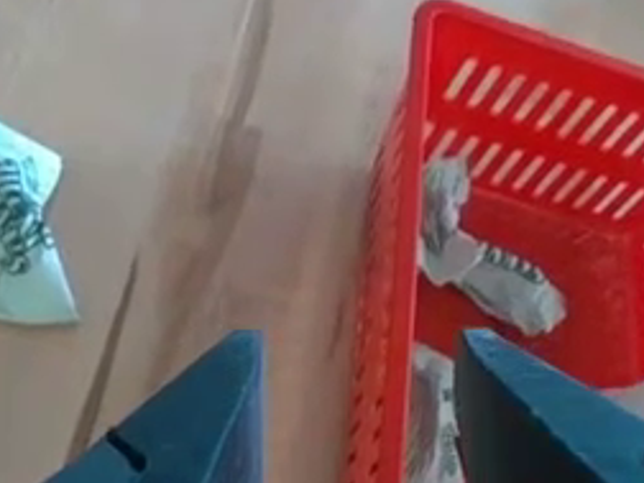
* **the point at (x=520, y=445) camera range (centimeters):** 8
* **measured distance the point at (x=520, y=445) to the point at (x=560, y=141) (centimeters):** 17
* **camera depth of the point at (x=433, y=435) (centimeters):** 20
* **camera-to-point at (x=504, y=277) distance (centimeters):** 22
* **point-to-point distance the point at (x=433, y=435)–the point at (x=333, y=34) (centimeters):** 13
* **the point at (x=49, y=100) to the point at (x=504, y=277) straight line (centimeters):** 13
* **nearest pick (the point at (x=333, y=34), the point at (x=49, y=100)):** point at (x=49, y=100)
